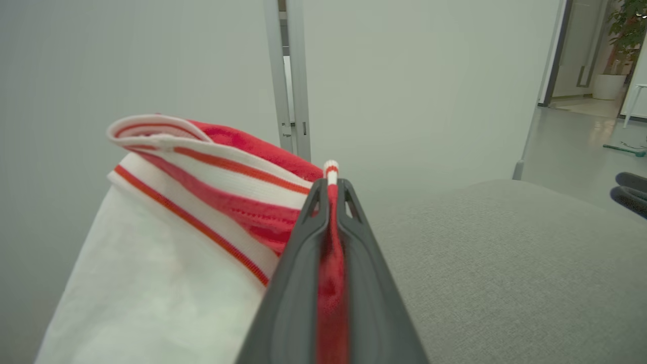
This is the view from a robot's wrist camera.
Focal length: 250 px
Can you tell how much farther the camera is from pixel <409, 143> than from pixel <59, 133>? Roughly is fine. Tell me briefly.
Depth difference is 0.29 meters.

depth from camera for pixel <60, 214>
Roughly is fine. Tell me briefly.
About 0.54 meters.

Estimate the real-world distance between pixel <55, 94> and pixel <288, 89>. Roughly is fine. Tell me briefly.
I'd say 0.47 meters.

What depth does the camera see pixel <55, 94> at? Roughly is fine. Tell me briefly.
0.46 meters from the camera.

